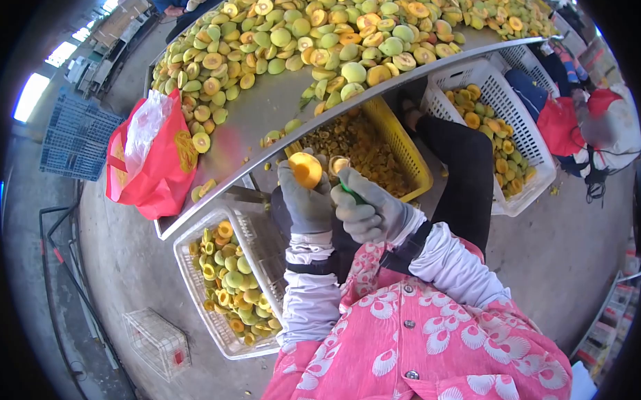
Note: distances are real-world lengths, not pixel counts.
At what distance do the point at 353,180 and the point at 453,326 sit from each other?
24.2cm

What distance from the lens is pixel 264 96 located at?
1.824ft

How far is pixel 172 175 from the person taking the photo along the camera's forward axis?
1.670ft

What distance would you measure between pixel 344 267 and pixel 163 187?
551 mm

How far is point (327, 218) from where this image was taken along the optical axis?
36.1 cm

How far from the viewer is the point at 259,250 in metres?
0.72

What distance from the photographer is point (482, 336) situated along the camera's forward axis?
14.4 centimetres

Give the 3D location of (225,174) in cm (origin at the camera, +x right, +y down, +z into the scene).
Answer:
(-28.3, -7.7, 58.8)

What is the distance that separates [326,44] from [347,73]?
6.64 inches

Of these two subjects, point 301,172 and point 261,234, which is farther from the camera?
point 261,234

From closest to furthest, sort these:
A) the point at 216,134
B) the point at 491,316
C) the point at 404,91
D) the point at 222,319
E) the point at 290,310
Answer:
1. the point at 491,316
2. the point at 290,310
3. the point at 216,134
4. the point at 222,319
5. the point at 404,91

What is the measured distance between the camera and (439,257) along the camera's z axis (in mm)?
279

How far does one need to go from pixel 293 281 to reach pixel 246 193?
53.3cm

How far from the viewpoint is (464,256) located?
0.27 metres

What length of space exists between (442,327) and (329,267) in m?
0.21

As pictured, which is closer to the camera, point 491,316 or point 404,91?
point 491,316

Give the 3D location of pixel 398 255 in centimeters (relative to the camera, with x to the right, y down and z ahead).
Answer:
(13.1, 9.2, 33.4)

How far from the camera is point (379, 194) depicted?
0.986 ft

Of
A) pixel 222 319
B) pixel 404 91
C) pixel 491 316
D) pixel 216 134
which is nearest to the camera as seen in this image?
pixel 491 316

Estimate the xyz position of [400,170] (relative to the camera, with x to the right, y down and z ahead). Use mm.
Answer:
(309, -116, 776)

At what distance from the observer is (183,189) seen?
548 mm

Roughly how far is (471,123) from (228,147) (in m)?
0.83

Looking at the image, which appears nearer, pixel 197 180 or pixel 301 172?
pixel 301 172
